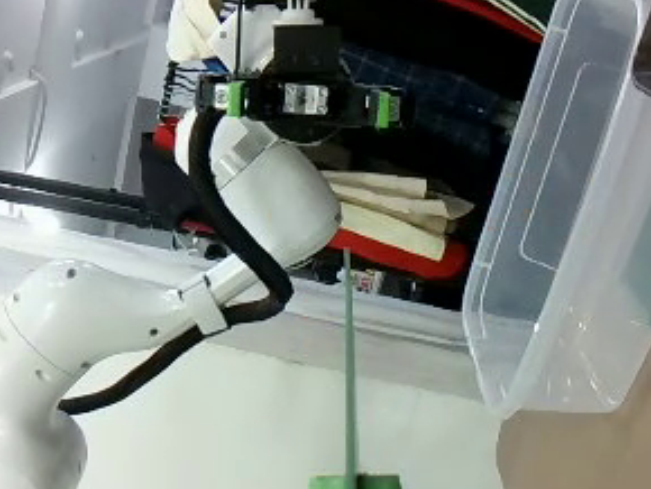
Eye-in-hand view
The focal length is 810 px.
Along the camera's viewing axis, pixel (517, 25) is 1.59 m out.
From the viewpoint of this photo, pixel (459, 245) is 1.95 m away.
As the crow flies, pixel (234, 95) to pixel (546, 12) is 1.22 m.
